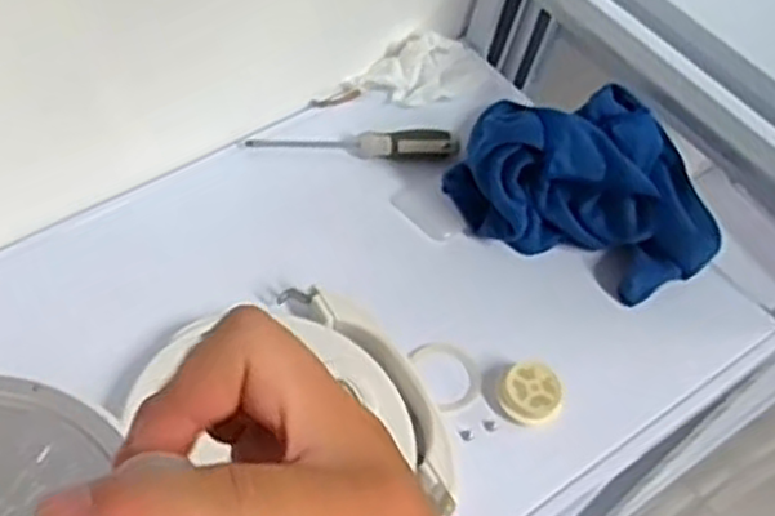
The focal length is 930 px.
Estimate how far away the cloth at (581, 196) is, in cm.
75.4
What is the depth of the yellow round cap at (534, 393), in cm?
68.6
